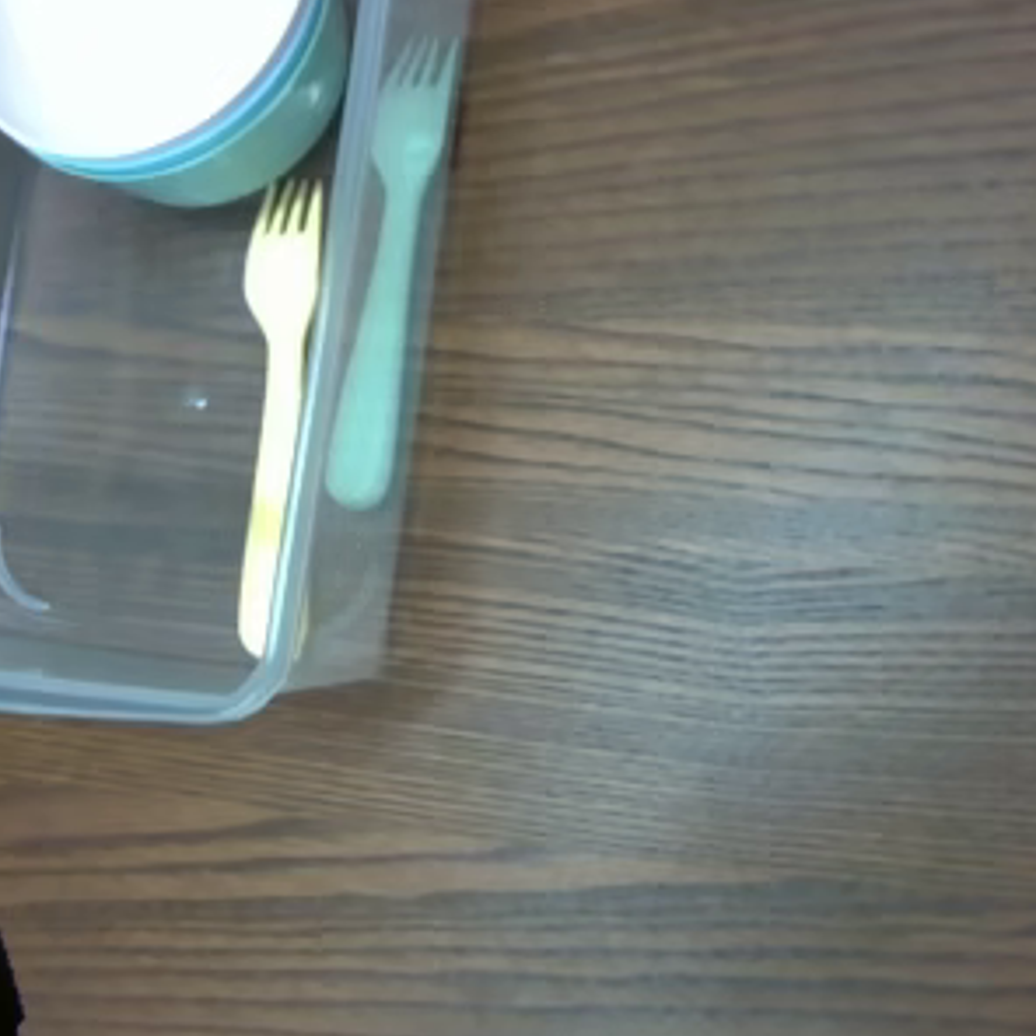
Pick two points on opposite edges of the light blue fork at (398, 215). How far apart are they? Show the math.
True span ≈ 14.4 cm
Edge pixels: (351, 509), (427, 39)
Span in the image = √((427 - 351)² + (509 - 39)²) = 476 px
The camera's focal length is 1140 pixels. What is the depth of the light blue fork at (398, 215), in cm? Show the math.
Distance from the camera = focal length · true span / span in the image = 1140 · 14.4 / 476 = 34.5 cm
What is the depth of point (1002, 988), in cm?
31.2
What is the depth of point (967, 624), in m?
0.324
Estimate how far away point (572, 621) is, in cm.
35.0
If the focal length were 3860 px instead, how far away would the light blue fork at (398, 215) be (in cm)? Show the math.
Distance from the camera = focal length · true span / span in the image = 3860 · 14.4 / 476 = 116.8 cm
